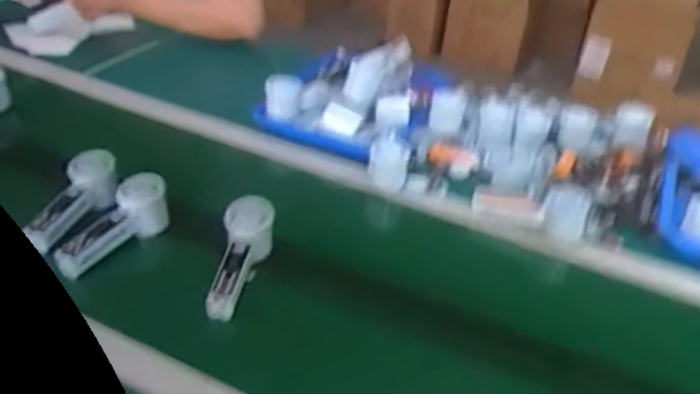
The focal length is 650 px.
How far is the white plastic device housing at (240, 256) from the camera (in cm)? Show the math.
Edges: (255, 195), (227, 321)
True span ≈ 15.0 cm
Span in pixels = √((255 − 227)² + (321 − 195)²) = 129 px
Depth = focal length × true span / span in pixels = 650 × 15.0 / 129 = 75.6 cm
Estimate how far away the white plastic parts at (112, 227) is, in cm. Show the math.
Edges: (52, 255), (165, 193)
True span ≈ 15.5 cm
Span in pixels = √((165 − 52)² + (255 − 193)²) = 129 px
Depth = focal length × true span / span in pixels = 650 × 15.5 / 129 = 78.1 cm
